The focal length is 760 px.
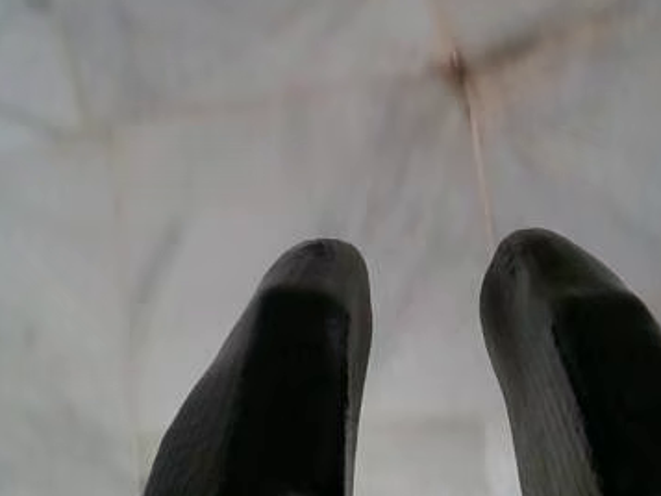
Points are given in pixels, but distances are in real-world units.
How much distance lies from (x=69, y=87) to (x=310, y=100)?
0.280m

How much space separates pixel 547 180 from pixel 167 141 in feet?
1.274

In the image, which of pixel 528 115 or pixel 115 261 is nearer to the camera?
pixel 528 115

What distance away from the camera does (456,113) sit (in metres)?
0.687

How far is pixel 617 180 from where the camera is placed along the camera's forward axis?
644 mm

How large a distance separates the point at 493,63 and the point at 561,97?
7.0cm

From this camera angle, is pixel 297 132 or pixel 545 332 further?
pixel 297 132

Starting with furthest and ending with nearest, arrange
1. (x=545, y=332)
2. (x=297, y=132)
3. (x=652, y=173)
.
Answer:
(x=297, y=132) → (x=652, y=173) → (x=545, y=332)

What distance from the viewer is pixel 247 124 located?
2.496ft

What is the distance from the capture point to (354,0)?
73.0 cm

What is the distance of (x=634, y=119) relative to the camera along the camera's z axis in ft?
2.104

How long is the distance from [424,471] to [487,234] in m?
0.223

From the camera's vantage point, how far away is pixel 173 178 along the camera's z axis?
0.786m

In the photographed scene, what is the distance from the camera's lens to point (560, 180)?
658 millimetres

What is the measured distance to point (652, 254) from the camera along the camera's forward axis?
63.4cm

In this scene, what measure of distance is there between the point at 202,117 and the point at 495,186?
1.016 feet

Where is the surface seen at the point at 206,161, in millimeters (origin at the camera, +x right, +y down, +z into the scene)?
(-126, -88, 774)

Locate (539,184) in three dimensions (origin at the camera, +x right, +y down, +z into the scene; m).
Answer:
(0.188, -0.057, 0.663)

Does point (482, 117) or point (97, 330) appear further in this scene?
point (97, 330)

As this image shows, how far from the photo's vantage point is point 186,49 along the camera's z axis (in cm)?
79.2

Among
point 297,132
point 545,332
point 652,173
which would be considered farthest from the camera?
point 297,132

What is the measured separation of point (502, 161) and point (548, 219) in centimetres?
6.6

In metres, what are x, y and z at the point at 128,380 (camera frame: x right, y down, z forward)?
(-0.207, 0.136, 0.794)
